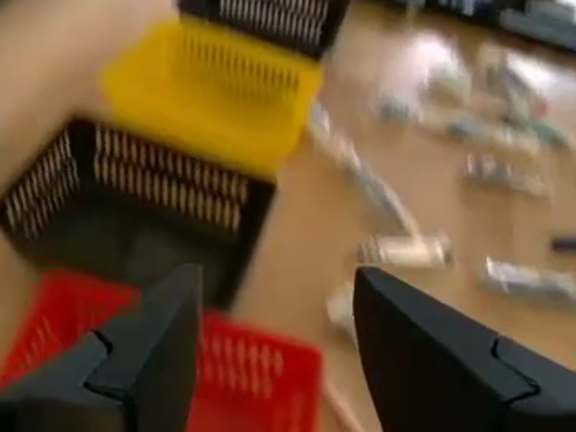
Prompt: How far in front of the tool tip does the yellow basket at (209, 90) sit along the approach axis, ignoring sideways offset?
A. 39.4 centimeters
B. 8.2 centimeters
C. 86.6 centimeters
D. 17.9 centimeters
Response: A

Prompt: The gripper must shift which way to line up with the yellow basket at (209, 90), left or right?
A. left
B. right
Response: A

